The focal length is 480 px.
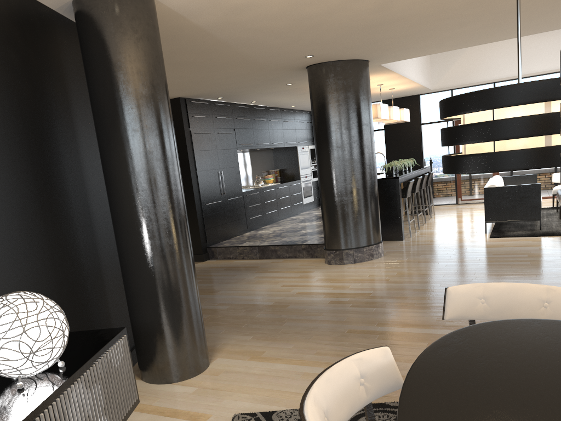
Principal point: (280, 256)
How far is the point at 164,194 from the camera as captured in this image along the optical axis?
3.42 meters

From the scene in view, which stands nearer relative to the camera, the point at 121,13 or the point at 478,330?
the point at 478,330

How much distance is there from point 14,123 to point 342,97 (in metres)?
4.56

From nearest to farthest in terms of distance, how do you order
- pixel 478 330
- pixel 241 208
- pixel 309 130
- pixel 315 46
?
1. pixel 478 330
2. pixel 315 46
3. pixel 241 208
4. pixel 309 130

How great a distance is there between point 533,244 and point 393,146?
612 cm

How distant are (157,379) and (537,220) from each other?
6.46 metres

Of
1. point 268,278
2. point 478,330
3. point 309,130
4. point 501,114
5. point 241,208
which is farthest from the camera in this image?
point 309,130

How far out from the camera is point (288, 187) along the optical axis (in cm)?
1139

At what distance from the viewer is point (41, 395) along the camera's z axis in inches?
72.4

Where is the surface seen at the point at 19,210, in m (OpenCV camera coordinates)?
(-1.48, -0.26, 2.74)

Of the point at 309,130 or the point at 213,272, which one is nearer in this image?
the point at 213,272

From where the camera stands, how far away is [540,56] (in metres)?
10.1

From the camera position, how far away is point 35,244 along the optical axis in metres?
2.86

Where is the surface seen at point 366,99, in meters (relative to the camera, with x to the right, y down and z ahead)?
(1.17, -2.15, 6.60)

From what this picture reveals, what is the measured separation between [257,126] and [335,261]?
14.4ft

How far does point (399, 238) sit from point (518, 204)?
189 cm

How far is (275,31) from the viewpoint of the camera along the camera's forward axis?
15.0ft

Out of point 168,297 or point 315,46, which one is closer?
point 168,297

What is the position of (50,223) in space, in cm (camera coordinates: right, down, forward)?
(-145, -21, 304)

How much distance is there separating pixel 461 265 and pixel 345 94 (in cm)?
270

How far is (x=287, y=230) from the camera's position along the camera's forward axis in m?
9.31

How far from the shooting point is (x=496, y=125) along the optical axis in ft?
4.95

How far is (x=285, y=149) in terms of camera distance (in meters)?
12.0
